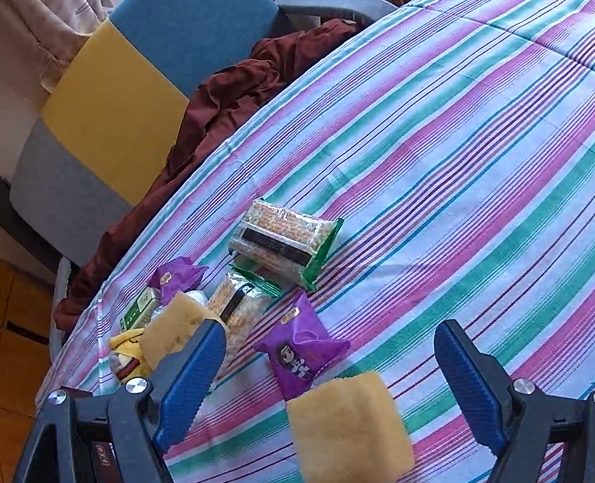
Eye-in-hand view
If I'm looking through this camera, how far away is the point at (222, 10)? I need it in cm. 66.1 cm.
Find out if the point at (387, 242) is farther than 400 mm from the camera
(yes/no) No.
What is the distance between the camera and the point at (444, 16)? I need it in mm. 278 mm.
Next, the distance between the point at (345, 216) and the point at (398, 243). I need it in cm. 5.1 cm.
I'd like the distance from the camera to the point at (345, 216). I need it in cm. 23.4 cm.
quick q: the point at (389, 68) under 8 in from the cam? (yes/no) No.
